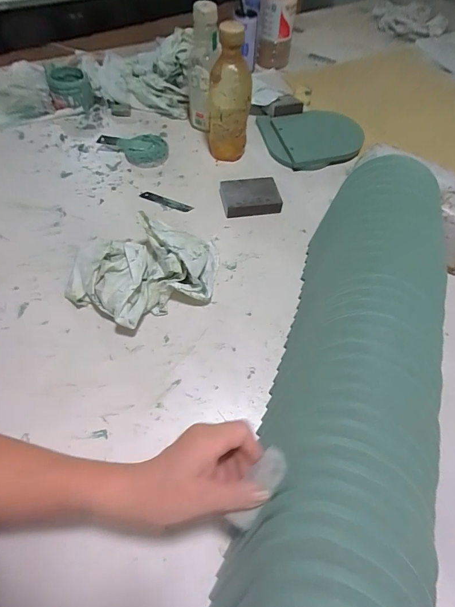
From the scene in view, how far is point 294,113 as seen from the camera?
28.59 inches

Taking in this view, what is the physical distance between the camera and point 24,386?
427 millimetres

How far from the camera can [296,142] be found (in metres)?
0.676

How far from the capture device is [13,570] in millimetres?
317

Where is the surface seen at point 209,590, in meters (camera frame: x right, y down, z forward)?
(-0.018, 0.289, 0.335)

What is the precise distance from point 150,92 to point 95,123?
5.38 inches

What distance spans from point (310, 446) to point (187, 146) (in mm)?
626

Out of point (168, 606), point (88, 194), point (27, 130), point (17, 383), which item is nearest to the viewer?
point (168, 606)

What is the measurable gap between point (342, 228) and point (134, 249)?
0.301 meters

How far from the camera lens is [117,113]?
723mm

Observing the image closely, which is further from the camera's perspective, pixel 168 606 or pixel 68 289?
pixel 68 289

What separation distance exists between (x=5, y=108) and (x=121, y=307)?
25.82 inches

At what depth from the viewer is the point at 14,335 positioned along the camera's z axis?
465 mm

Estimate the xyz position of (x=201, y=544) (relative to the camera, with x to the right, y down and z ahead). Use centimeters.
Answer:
(-2.7, 25.6, 35.3)

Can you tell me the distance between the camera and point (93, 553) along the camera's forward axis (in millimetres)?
340

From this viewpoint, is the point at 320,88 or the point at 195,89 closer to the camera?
the point at 195,89

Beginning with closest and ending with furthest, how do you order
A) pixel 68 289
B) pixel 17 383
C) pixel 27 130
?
pixel 17 383, pixel 68 289, pixel 27 130

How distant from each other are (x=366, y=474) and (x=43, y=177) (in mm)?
691

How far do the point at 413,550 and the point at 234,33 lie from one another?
25.48 inches

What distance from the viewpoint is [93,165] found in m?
0.651

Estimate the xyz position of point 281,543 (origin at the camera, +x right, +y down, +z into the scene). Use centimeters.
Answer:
(4.4, 19.5, 27.0)

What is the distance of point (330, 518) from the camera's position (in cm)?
26.7

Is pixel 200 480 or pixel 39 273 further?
pixel 39 273
